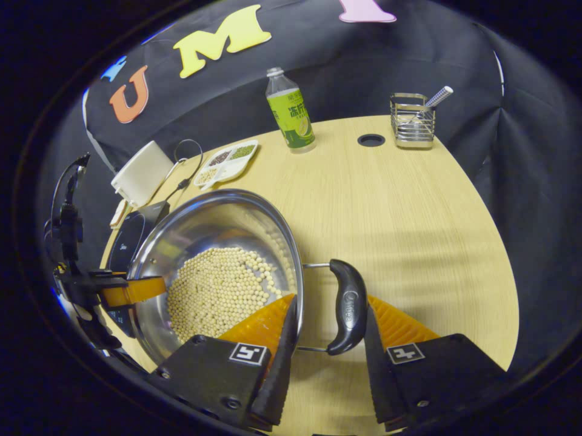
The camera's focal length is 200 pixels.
pixel <377, 238> depth estimate	20.7cm
pixel <440, 196> depth estimate	20.5cm
the pot at <208, 218> depth estimate	24.5cm
pixel <381, 215> depth estimate	22.5cm
pixel <366, 252> depth estimate	20.2cm
